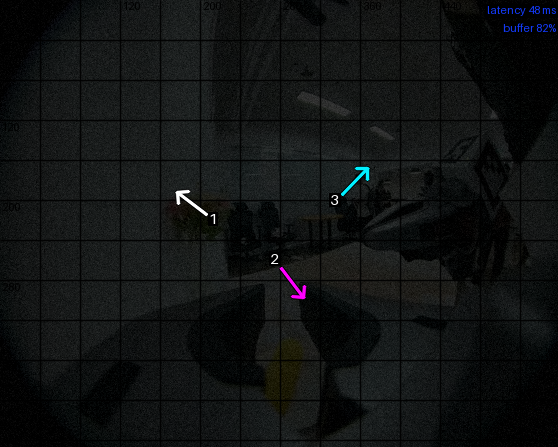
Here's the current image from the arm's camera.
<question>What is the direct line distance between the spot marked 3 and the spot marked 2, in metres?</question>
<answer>5.43</answer>
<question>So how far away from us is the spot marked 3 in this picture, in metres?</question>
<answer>4.05</answer>
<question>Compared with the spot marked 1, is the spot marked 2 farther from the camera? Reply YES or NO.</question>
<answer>NO.</answer>
